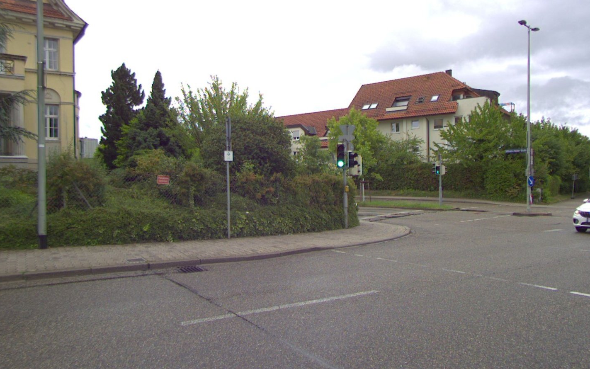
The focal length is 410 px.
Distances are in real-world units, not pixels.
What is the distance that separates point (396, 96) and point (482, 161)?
1772cm

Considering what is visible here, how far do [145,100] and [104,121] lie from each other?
3.27 meters

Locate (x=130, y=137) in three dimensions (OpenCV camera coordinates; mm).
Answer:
(-8096, -2197, 19364)

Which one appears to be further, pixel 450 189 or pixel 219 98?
pixel 450 189

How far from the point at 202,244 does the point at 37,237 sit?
3.37 metres

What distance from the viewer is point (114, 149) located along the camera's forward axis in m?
21.4

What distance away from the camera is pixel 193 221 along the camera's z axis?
1003 cm

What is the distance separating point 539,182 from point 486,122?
6.67 m

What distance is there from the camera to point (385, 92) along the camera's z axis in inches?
2141

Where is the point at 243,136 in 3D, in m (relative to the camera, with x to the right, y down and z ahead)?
(-1.67, -1.48, 12.99)

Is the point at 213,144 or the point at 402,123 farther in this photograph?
the point at 402,123

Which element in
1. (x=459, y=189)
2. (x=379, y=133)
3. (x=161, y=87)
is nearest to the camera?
(x=161, y=87)

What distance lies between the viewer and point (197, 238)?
9954 mm

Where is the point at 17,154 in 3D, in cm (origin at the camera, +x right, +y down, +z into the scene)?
(-1222, -127, 1691)

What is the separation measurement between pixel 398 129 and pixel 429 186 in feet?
36.2

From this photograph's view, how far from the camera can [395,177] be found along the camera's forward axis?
4393cm

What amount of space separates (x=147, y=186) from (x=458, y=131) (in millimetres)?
32827

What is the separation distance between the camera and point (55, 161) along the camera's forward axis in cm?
832

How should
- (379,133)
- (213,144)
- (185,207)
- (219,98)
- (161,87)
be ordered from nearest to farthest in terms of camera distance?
(185,207)
(213,144)
(219,98)
(161,87)
(379,133)

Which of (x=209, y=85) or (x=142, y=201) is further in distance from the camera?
(x=209, y=85)

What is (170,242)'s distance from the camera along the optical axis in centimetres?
920

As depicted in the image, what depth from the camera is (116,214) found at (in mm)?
8901

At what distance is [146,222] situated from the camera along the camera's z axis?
366 inches
